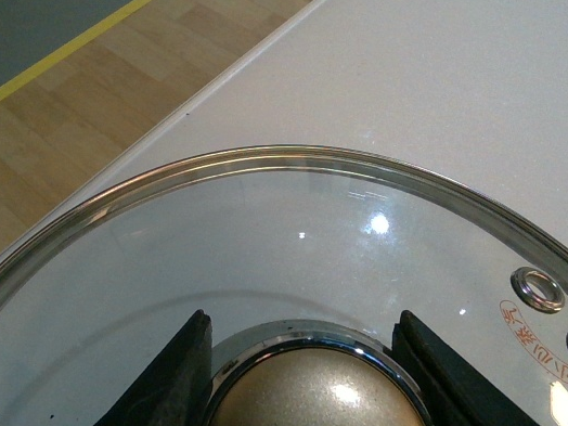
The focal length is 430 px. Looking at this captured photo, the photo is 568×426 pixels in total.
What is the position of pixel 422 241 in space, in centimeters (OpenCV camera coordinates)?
(5.8, 1.2, 18.6)

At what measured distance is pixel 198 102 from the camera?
0.926 feet

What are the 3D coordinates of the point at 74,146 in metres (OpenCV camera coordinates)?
(-0.605, -0.191, 1.220)

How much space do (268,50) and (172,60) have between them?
1237 mm

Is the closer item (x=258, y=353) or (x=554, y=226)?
(x=258, y=353)

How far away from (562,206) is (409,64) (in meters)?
0.14

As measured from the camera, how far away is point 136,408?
0.215ft

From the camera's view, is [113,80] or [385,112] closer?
[385,112]

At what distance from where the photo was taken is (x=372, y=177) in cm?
18.6

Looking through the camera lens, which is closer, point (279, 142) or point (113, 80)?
point (279, 142)

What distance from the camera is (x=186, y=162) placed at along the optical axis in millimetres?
177

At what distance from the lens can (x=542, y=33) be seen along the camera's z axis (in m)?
0.33

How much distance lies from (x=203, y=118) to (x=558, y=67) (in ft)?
0.81

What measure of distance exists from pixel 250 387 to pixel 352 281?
0.423 ft

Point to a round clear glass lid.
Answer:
(241, 239)

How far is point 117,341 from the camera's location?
0.19 meters

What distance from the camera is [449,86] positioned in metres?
0.30

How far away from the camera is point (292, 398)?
7.7 cm
